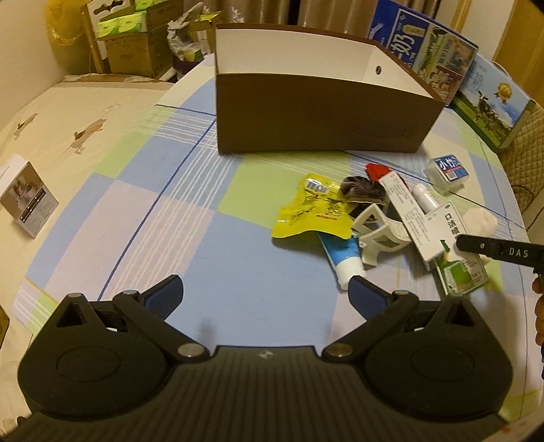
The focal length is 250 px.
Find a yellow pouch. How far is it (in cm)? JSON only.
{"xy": [318, 207], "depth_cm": 25.9}
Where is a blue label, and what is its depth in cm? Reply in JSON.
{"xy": [452, 169], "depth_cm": 33.8}
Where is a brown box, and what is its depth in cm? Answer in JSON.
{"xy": [293, 88], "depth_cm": 26.2}
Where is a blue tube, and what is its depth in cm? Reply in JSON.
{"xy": [342, 252], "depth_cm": 24.0}
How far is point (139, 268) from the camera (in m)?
0.231
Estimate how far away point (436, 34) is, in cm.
36.5
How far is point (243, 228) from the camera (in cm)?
27.3
